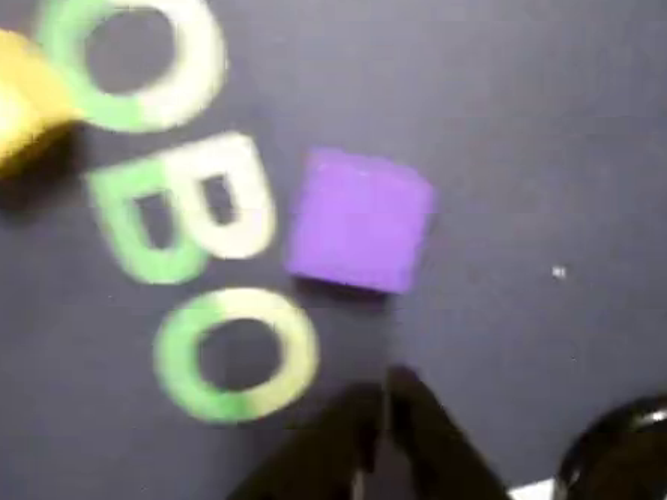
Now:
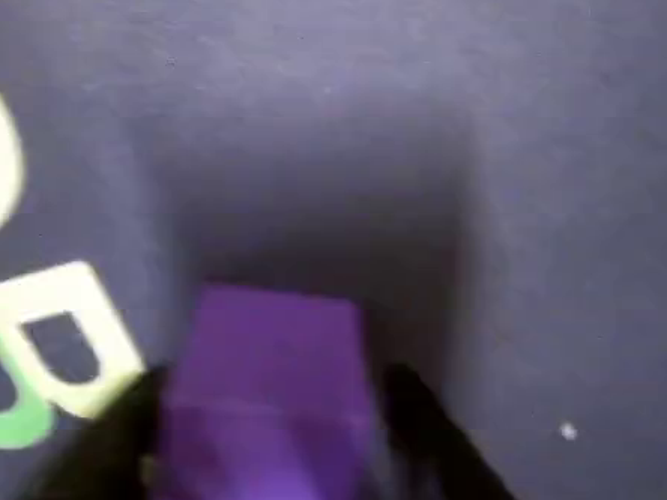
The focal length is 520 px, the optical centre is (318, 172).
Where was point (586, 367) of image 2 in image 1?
[565, 214]
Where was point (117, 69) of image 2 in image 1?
[277, 5]
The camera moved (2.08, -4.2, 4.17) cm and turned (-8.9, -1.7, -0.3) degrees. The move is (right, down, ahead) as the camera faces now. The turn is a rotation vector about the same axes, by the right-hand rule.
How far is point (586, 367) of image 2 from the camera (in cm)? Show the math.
Same point in image 1: (565, 214)
Lens distortion: small
Without the rotation = (565, 214) rotated by (8.9, 1.7, 0.3) degrees = (584, 134)
Shift in y = 134 - 367 = -233 px
Pixels from centre = 134 - 172 = -38 px
Depth = (focal length · move down - pixels from centre · move ahead) / shift = (520 · (-4.2) - (-38) · 4.17) / (-233) = (-2184 - (-158.46)) / (-233) = -2025.54 / (-233) = 8.7 cm
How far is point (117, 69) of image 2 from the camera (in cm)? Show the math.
Same point in image 1: (277, 5)
Lens distortion: small
Without the rotation = (277, 5) rotated by (8.9, 1.7, 0.3) degrees = (291, -89)
Shift in x = 291 - 117 = 174 px
Pixels from centre = 291 - 318 = -27 px
Depth = (focal length · move right - pixels from centre · move ahead) / shift = (520 · 2.08 - (-27) · 4.17) / 174 = (1081.6 - (-112.59)) / 174 = 1194.19 / 174 = 6.9 cm
